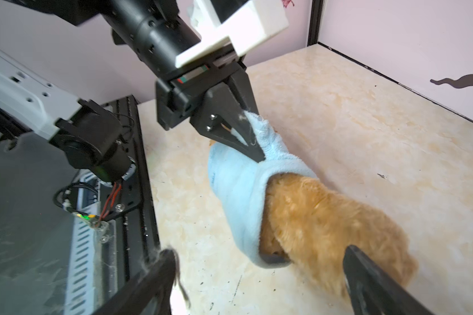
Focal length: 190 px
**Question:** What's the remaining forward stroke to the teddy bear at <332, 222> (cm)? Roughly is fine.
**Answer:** 3 centimeters

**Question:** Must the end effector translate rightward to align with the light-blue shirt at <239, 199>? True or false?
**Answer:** False

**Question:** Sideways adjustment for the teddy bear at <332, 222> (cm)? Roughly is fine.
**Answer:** 5 centimeters to the right

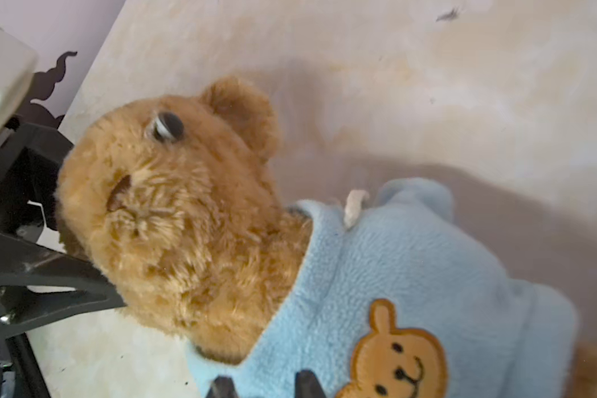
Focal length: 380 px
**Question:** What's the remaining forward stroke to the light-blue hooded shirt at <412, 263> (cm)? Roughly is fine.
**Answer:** 4 centimeters

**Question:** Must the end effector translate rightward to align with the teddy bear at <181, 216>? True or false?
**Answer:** False

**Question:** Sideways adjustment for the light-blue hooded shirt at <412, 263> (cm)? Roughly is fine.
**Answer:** 5 centimeters to the right

